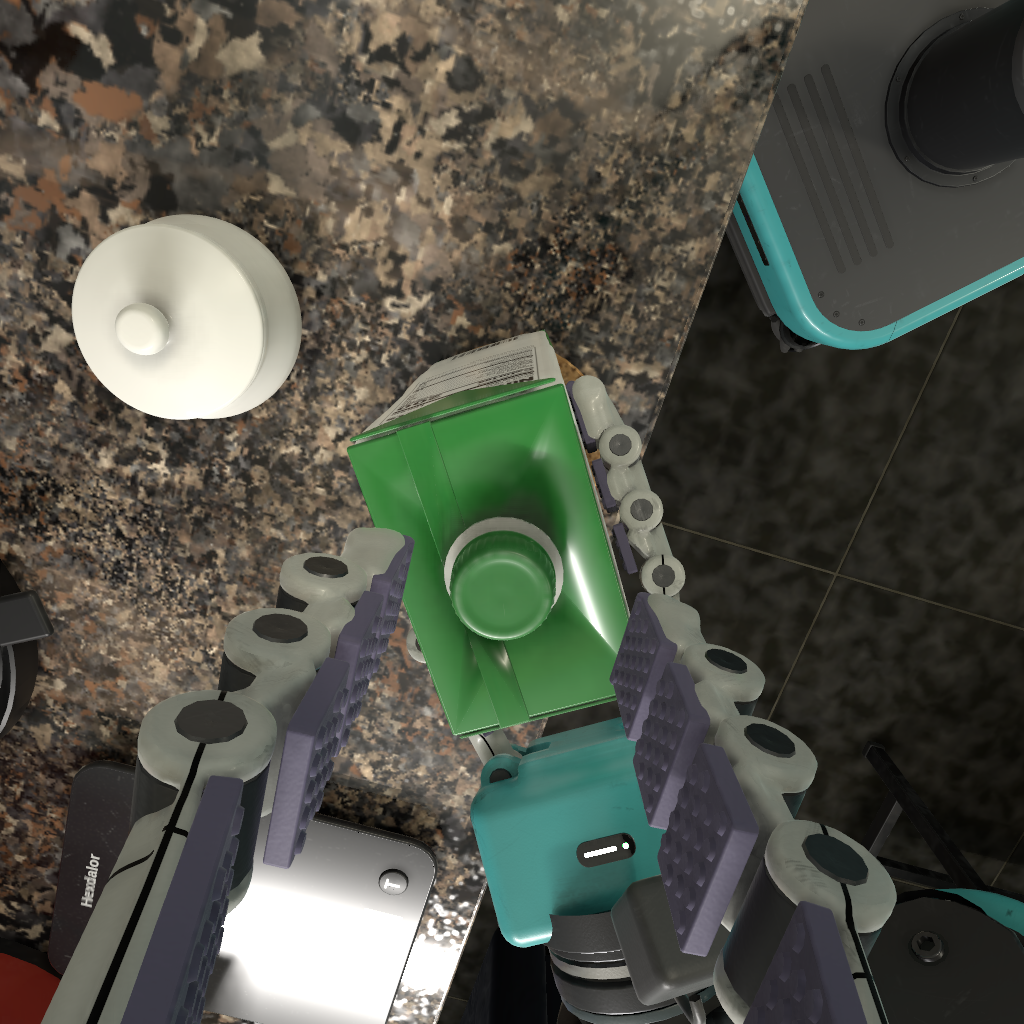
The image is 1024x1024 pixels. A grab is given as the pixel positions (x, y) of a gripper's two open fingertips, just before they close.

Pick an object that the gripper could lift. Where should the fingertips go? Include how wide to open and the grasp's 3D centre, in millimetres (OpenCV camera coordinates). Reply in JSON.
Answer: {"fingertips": [[154, 206], [190, 420]], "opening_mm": 90, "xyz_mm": [-147, -84, 329]}

